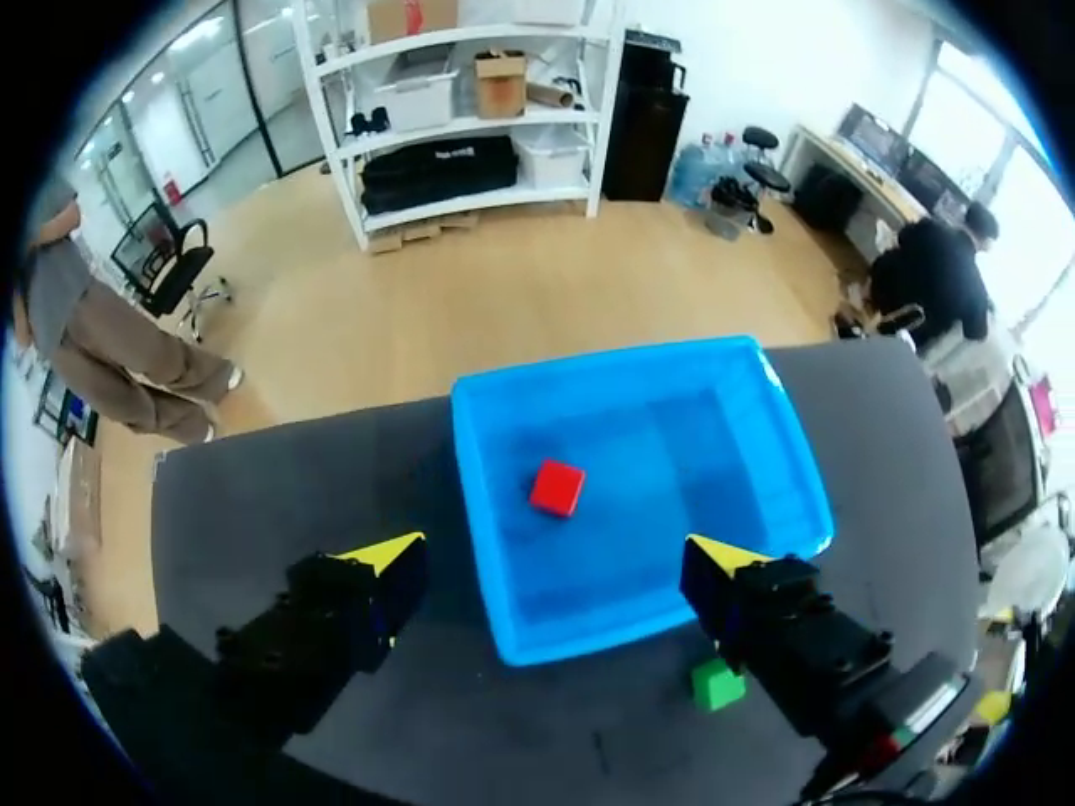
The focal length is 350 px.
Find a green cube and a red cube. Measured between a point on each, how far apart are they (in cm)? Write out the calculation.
Green cube: at (716, 684), depth ~ 16.8 cm
Red cube: at (556, 487), depth ~ 22.1 cm
Difference across the image ~ 17.6 cm
Depth difference = 22.1 - 16.8 = 5.3 cm
Distance = sqrt(difference across the image**2 + depth difference**2) = sqrt(17.6**2 + 5.3**2) = 18.4 cm
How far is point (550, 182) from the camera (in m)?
1.340
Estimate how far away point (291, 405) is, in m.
1.031
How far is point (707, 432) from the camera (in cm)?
27.6
